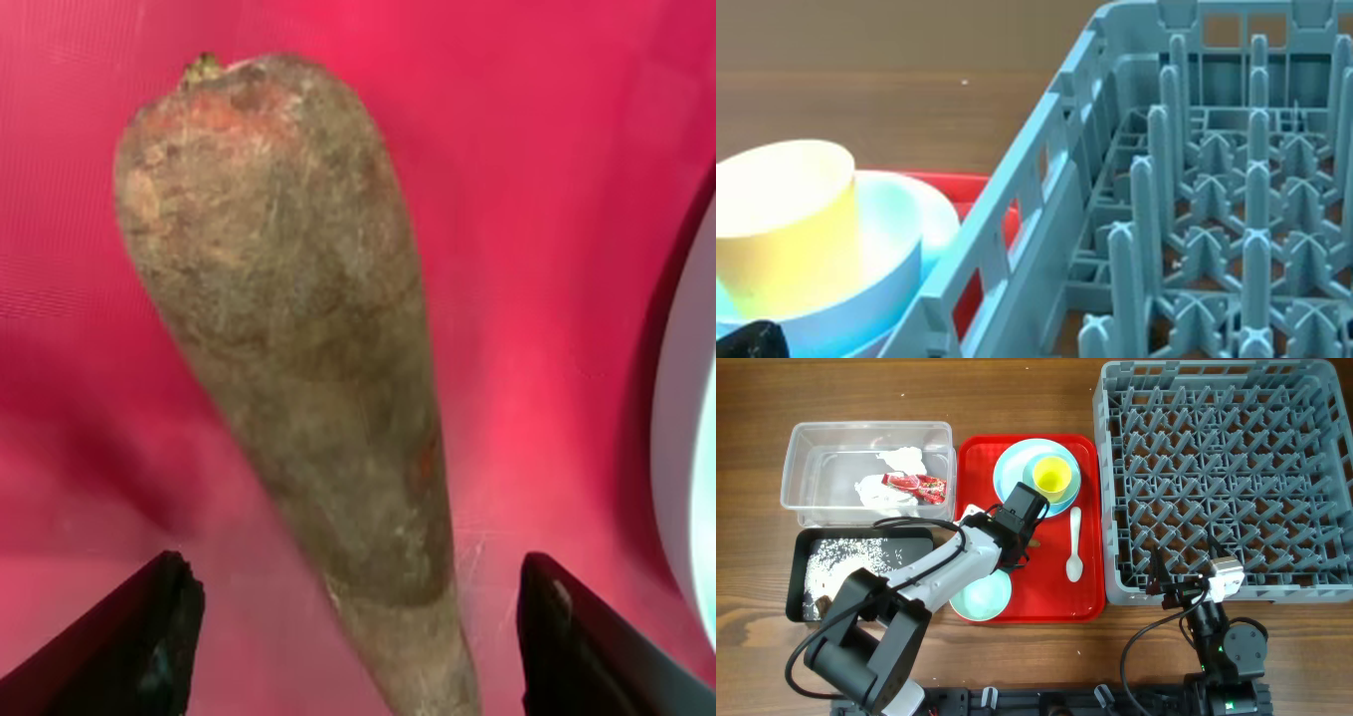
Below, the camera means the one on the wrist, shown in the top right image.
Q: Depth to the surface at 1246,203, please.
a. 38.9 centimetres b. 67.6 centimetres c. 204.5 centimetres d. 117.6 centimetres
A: a
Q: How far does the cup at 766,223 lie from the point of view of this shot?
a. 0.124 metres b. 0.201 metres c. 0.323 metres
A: c
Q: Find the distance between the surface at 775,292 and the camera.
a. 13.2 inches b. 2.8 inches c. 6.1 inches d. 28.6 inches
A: a
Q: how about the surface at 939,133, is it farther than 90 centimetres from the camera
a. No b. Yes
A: a
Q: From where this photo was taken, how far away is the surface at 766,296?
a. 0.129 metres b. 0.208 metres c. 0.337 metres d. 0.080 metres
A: c
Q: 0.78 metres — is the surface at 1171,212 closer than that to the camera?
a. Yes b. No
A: a
